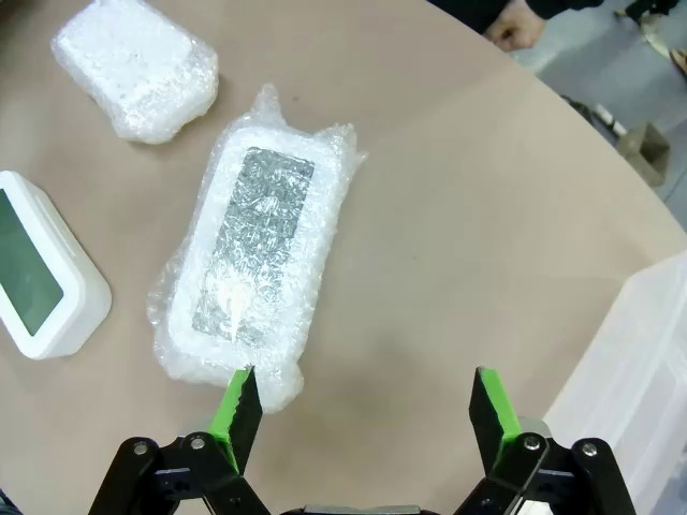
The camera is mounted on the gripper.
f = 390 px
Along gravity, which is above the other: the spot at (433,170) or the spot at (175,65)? Of the spot at (433,170) and the spot at (175,65), the spot at (175,65) is higher.
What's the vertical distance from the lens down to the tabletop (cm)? The lens's height over the tabletop is 25.3 centimeters.
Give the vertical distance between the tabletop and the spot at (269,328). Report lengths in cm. The spot at (269,328) is 5.2 centimeters above the tabletop.
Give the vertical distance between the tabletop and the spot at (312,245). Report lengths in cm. The spot at (312,245) is 5.2 centimeters above the tabletop.
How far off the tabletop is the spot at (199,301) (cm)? Measured up from the tabletop, the spot at (199,301) is at 5.2 centimeters.
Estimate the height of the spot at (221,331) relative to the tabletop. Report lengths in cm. Measured up from the tabletop, the spot at (221,331) is at 5.2 centimeters.
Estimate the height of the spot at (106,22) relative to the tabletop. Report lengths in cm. Relative to the tabletop, the height of the spot at (106,22) is 5.2 centimeters.
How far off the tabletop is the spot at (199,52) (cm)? Measured up from the tabletop, the spot at (199,52) is at 4.9 centimeters.
